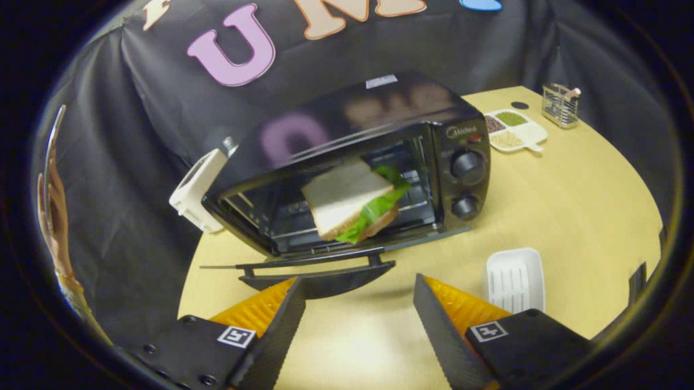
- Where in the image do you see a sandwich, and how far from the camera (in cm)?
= (355, 202), 24.9 centimetres
